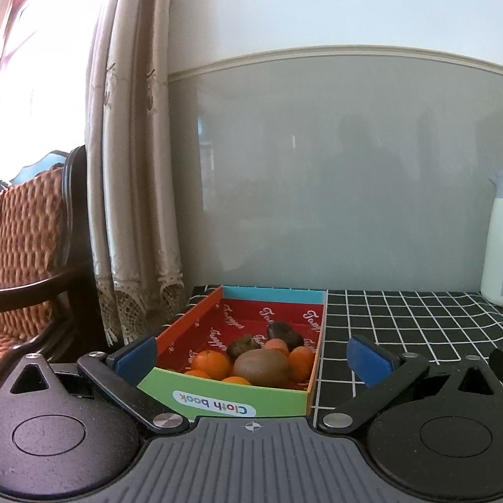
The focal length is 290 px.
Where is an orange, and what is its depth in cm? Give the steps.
Pixel: (215, 364)
Edges: (195, 355), (230, 371)
Size in the image = sqrt((230 - 195)**2 + (371 - 355)**2) = 38 px
Real size ~ 3.9 cm
Distance = focal length * real size / size in the image = 290 * 3.9 / 38 = 29.8 cm
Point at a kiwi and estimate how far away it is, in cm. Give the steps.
Pixel: (263, 367)
Edges: (234, 364), (290, 370)
Size in the image = sqrt((290 - 234)**2 + (370 - 364)**2) = 56 px
Real size ~ 5.5 cm
Distance = focal length * real size / size in the image = 290 * 5.5 / 56 = 28.5 cm
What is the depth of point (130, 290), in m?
0.589
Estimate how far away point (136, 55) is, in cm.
51.1
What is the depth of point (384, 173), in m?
0.535
